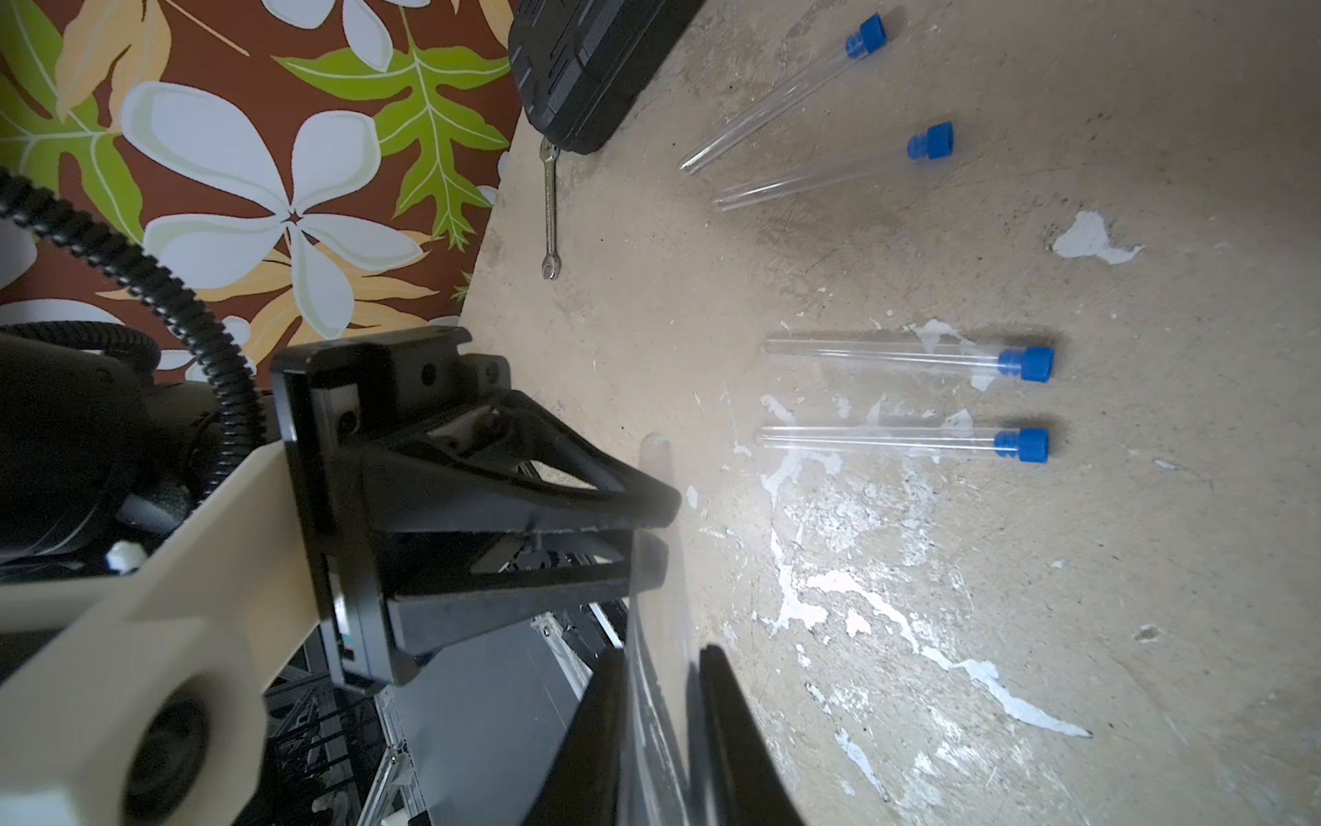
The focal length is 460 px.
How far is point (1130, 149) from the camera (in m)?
0.211
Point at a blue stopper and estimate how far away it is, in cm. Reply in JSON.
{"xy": [869, 38], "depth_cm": 27.8}
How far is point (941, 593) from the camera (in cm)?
25.8
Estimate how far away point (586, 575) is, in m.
0.133
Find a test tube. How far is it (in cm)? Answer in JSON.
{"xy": [929, 144], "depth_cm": 25.4}
